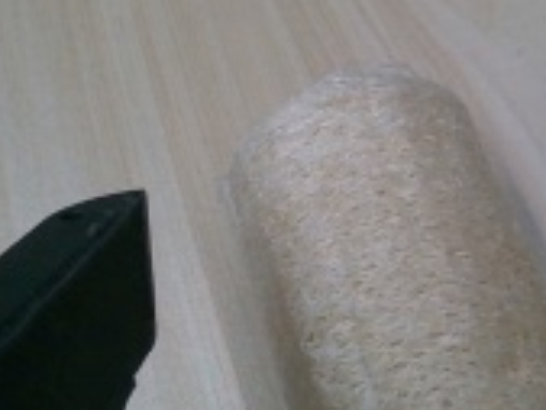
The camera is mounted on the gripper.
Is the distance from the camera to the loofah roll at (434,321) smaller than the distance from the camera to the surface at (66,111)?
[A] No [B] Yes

[B]

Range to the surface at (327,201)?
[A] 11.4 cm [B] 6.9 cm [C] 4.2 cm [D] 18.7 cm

[A]

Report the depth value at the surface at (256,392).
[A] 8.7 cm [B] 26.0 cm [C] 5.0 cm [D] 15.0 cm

[D]

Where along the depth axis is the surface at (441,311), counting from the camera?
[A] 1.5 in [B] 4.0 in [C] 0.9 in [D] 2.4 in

[B]

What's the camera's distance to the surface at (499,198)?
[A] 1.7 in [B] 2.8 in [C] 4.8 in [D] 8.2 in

[C]

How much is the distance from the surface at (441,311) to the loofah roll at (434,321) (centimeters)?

0.2 cm

